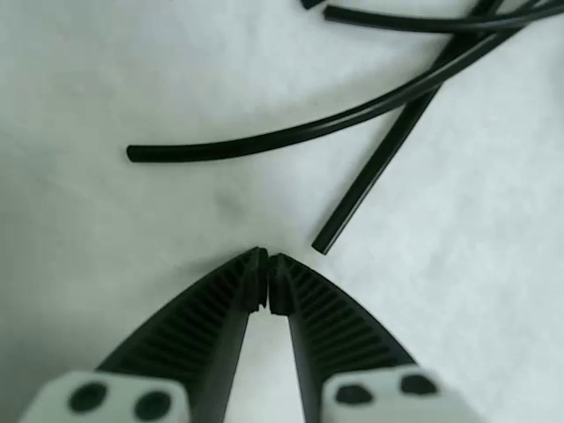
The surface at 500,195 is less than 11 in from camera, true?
yes

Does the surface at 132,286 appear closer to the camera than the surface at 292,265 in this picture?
no

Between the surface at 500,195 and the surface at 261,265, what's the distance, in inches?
3.4 in

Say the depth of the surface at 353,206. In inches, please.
5.2 in

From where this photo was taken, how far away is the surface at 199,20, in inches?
4.5 in

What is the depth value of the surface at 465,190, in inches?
5.4 in

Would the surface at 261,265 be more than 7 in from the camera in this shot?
no

